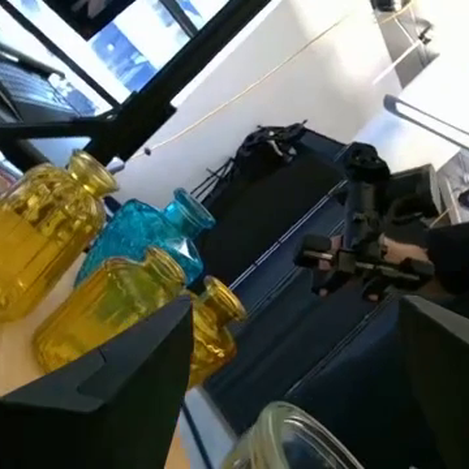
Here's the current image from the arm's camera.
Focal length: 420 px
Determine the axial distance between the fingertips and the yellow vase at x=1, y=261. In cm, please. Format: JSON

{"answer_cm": 12.1}

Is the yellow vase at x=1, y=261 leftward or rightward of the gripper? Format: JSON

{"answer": "left"}

